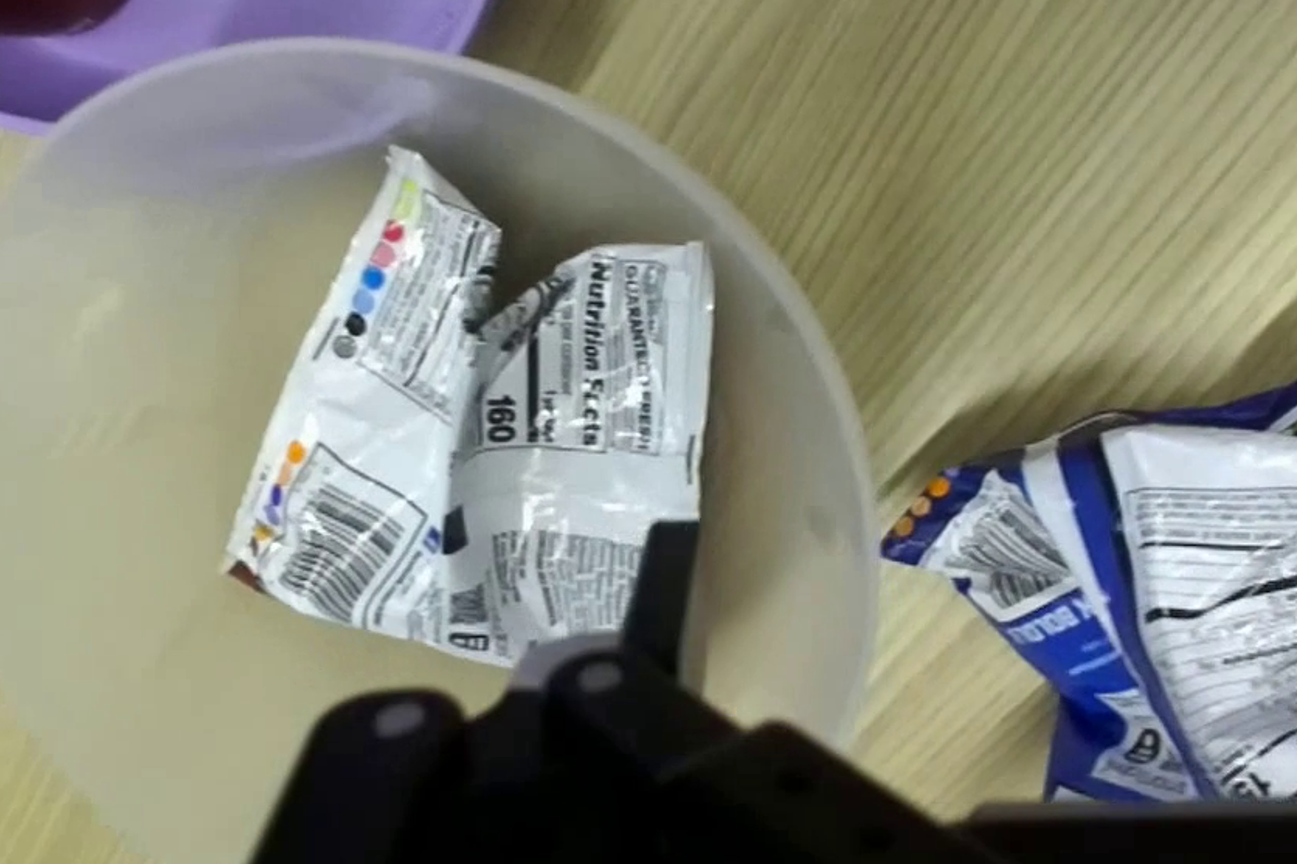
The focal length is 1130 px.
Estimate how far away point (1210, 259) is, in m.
0.27
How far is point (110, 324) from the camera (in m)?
0.26
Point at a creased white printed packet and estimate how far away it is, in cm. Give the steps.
Position in the image: (585, 397)
Opposite edges: (462, 438), (700, 459)
Span in the image = √((700 − 462)² + (459 − 438)²) = 239 px
Physical span ≈ 5.7 cm
Depth = focal length × physical span / span in the image = 1130 × 5.7 / 239 = 26.9 cm
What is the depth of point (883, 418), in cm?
29.4
